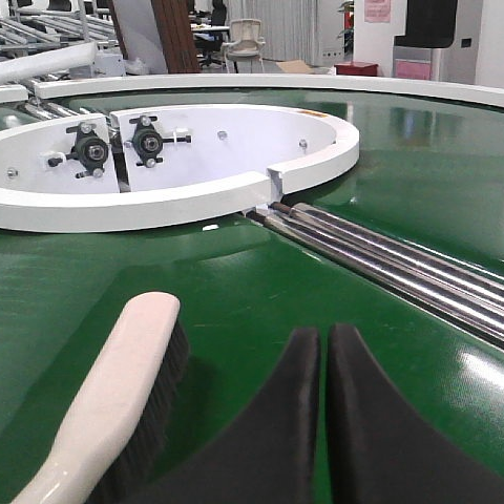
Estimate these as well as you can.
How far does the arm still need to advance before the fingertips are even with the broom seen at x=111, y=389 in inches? 5.0in
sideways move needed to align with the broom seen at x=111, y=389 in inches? 4.3in left
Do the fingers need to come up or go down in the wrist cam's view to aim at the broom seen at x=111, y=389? down
